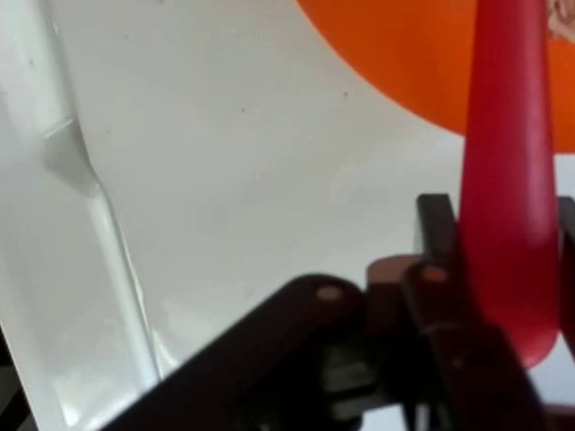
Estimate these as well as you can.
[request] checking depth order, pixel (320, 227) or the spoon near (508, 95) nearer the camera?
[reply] Depth-wise, of pixel (320, 227) and the spoon near (508, 95), the nearer is the spoon near (508, 95).
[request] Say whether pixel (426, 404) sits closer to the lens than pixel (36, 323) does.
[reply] Yes
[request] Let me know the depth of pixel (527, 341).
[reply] In this image, the depth of pixel (527, 341) is roughly 14 cm.
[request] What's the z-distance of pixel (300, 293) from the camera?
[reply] The distance from the camera to pixel (300, 293) is 12 cm.
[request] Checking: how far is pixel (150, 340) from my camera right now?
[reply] Pixel (150, 340) is at a depth of 34 cm.
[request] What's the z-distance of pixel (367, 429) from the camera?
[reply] Pixel (367, 429) is at a depth of 30 cm.
